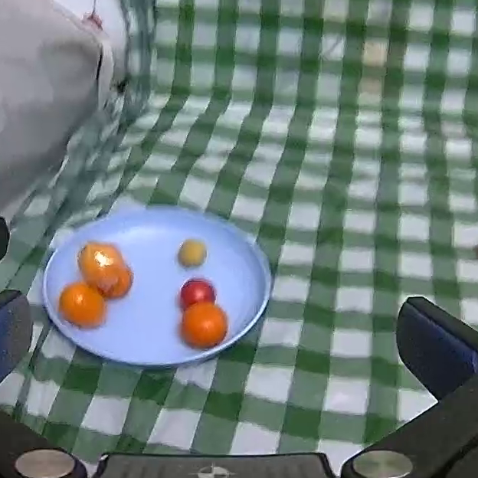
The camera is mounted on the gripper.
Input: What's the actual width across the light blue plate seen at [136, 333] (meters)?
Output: Maybe 0.195 meters.
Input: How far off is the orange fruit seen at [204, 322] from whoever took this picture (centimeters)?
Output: That's 43.3 centimeters.
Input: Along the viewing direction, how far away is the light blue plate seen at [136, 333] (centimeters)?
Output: The light blue plate seen at [136, 333] sits about 45.1 centimeters away.
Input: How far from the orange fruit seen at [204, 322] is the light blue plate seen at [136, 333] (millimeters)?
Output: It's about 61 millimeters.
